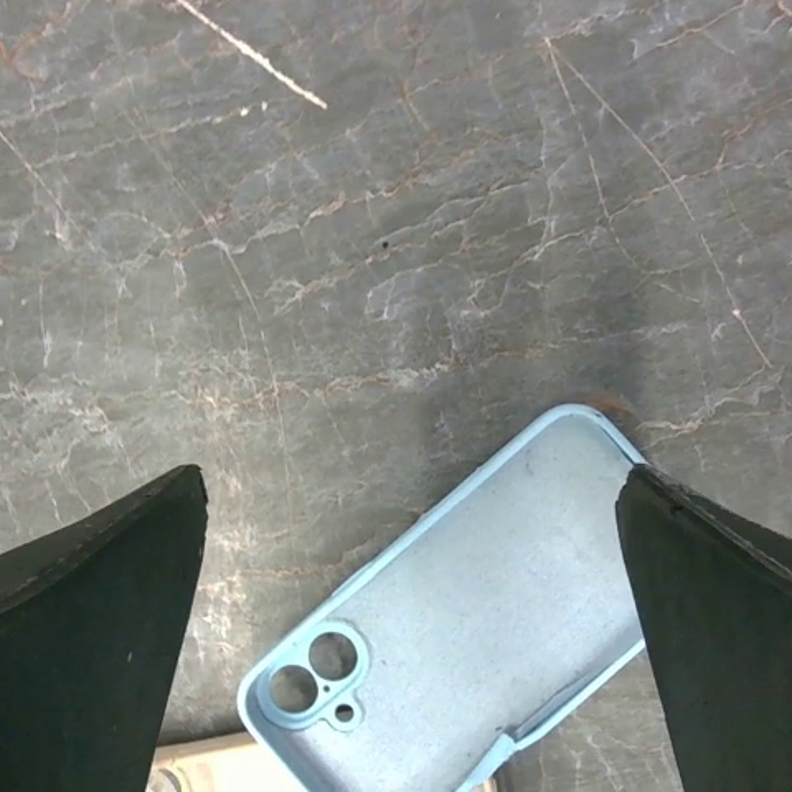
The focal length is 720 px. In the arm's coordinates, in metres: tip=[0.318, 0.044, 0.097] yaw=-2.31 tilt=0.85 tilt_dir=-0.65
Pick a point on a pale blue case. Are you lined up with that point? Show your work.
Pale blue case: pixel (487, 622)
Going straight down, the gripper lands at: (439, 438)
Error right in the image ≈ 0.016 m
Error up in the image ≈ -0.060 m
Image right, in the arm's axes = (cos(yaw), sin(yaw)) = (cos(-2.31), sin(-2.31)) = (-0.674, -0.739)
Image up, in the arm's axes = (-sin(yaw), cos(yaw)) = (0.739, -0.674)
Move = error right × image right + error up × image up = 0.016 × (-0.674, -0.739) + (-0.060) × (0.739, -0.674) = (-0.055, 0.029) m
New position = tip + move = (0.318, 0.044) + (-0.055, 0.029) = (0.263, 0.073) m
Length of the move = √((-0.055)² + 0.029²) = 0.062 m
Lined up (within 0.02 m)? 0.062 ≥ 0.02, so no
